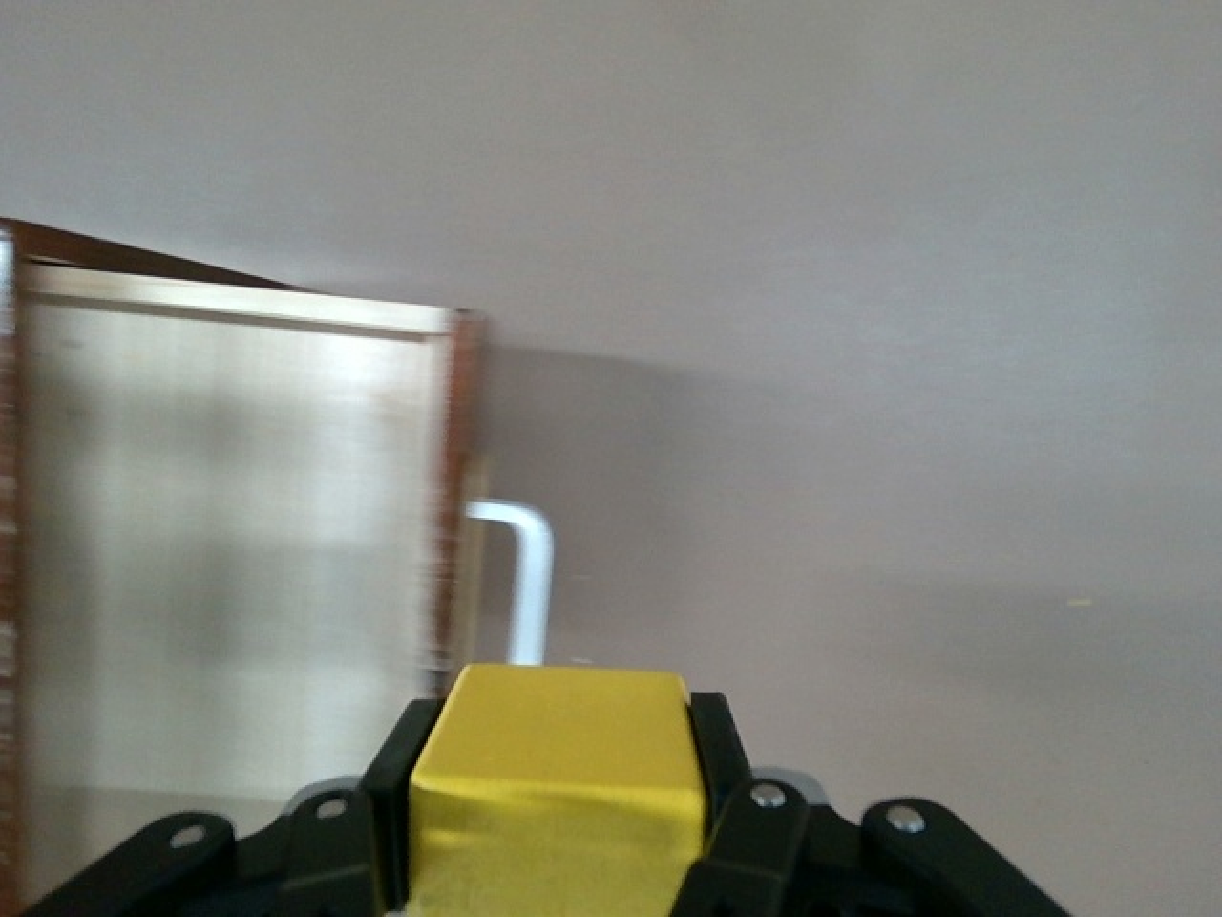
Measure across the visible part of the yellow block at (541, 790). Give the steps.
Actual size ~ 4.7 cm
Edge pixels: (409, 790), (703, 790)
Size in pixels = 703 - 409 = 294 px
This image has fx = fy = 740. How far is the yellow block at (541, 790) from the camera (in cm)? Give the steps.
Depth = focal length * actual size / size in pixels = 740 * 4.7 / 294 = 11.8 cm
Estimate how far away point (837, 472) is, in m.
0.451
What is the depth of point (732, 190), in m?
0.431
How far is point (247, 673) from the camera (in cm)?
35.9
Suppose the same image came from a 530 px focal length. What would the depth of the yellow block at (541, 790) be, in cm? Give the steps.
Depth = focal length * actual size / size in pixels = 530 * 4.7 / 294 = 8.5 cm
